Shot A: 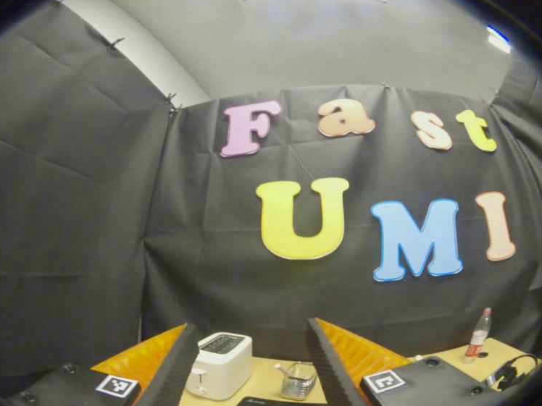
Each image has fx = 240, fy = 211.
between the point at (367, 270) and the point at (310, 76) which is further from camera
The point at (310, 76)
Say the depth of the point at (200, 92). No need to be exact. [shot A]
About 2551 mm
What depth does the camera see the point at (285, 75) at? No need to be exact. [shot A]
About 2355 mm
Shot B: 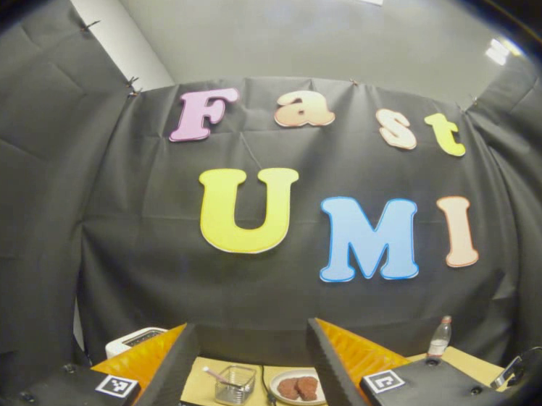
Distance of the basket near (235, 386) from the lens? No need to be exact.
About 353 mm
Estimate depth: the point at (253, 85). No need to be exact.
About 1062 mm
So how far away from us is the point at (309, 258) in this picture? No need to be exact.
About 718 mm
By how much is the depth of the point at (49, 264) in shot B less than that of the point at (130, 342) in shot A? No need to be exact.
128 mm
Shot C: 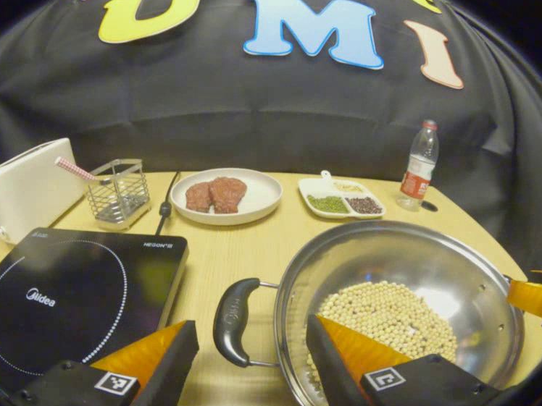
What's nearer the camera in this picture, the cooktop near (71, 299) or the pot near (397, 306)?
The cooktop
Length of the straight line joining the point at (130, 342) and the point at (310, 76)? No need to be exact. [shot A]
About 3033 mm
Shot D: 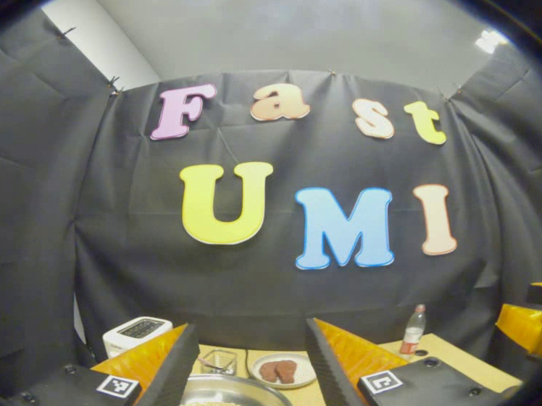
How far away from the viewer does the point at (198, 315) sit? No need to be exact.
About 698 mm
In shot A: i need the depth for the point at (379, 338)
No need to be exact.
About 614 mm
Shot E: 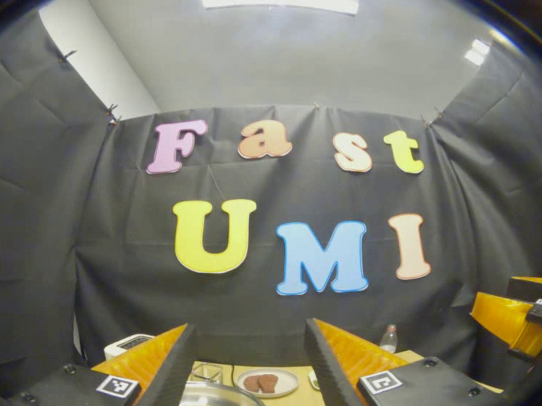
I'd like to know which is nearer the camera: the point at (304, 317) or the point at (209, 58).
The point at (304, 317)
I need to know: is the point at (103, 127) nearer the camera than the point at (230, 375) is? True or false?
False
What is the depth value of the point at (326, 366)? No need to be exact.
About 80 mm
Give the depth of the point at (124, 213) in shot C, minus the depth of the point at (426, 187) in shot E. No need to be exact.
-662 mm
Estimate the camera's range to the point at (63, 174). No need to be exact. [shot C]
About 342 mm
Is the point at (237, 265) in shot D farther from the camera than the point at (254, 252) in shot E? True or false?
False
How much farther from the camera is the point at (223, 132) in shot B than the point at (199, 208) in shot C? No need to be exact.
545 mm
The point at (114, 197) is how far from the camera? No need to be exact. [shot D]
About 817 mm
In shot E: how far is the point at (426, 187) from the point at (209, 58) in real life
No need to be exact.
About 2460 mm
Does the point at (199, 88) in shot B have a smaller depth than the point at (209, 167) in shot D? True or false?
False
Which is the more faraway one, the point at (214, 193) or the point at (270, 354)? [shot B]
The point at (214, 193)
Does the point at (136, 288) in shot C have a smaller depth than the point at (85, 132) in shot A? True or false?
True
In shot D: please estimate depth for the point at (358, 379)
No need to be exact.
About 62 mm
